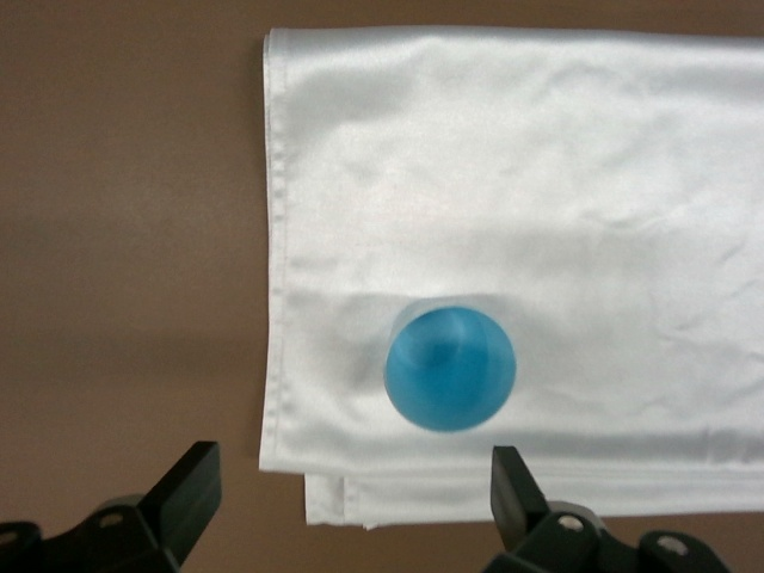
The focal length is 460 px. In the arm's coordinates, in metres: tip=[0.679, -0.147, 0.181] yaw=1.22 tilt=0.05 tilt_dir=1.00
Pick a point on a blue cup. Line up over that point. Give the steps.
Blue cup: pixel (451, 367)
Going straight down, the gripper lands at: (359, 352)
Error right in the picture ≈ 0.064 m
Error up in the picture ≈ -0.007 m
Picture right, in the arm's axes = (cos(yaw), sin(yaw)) = (cos(1.22), sin(1.22)) = (0.344, 0.939)
Picture up, in the arm's axes = (-sin(yaw), cos(yaw)) = (-0.939, 0.344)
Move = error right * picture right + error up * picture up = 0.064 * (0.344, 0.939) + (-0.007) * (-0.939, 0.344) = (0.029, 0.058) m
New position = tip + move = (0.679, -0.147) + (0.029, 0.058) = (0.708, -0.089) m
Distance to move = sqrt(0.029^2 + 0.058^2) = 0.065 m
Already lined up (within 0.02 m)? 0.065 >= 0.02, so no
